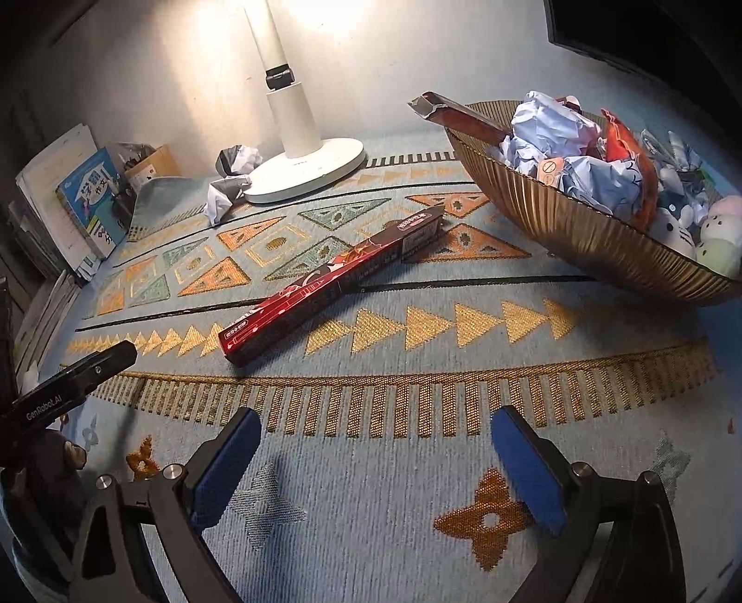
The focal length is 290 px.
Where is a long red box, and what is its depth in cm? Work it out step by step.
Pixel: (334, 279)
Endpoints: (322, 264), (342, 294)
Span in the image = √((342 - 322)² + (294 - 264)²) = 36 px
Physical span ≈ 2.1 cm
Depth = focal length × physical span / span in the image = 290 × 2.1 / 36 = 16.9 cm
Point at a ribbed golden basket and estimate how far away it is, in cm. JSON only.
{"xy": [580, 223], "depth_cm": 8.8}
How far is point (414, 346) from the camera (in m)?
0.14
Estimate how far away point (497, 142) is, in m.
0.16
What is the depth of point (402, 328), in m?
0.15
